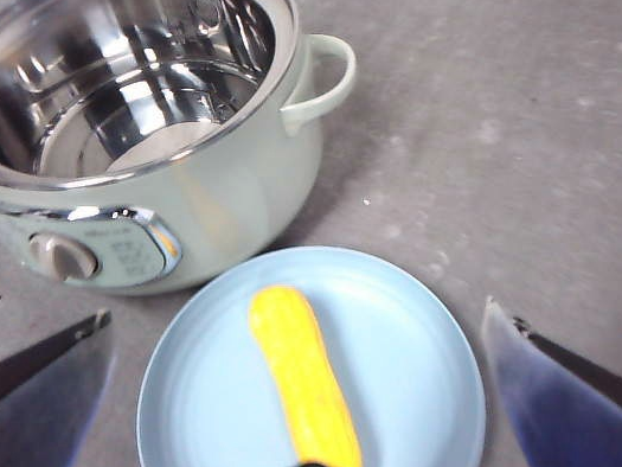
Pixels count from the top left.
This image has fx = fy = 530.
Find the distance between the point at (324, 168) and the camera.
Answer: ~0.45 m.
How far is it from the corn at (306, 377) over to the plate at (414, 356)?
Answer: ~0.08 m.
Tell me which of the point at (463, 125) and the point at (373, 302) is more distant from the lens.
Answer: The point at (463, 125).
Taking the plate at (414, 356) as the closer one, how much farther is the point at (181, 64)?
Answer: ~0.11 m.
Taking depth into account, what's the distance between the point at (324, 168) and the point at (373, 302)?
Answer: ~0.14 m.
